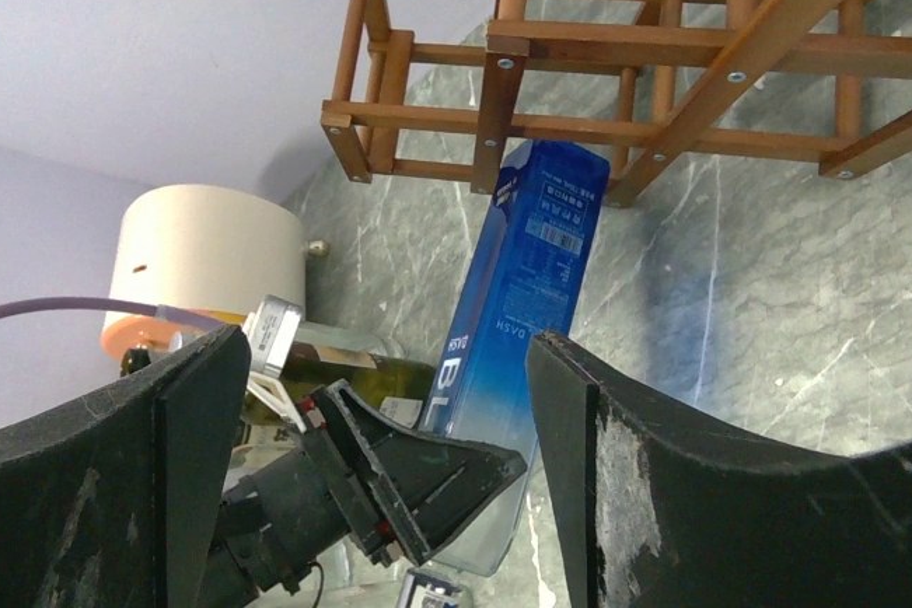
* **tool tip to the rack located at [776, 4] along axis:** 0.124 m
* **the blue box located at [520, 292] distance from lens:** 0.373 m
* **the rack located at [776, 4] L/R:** right
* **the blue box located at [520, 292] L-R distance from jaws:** right: 0.073 m
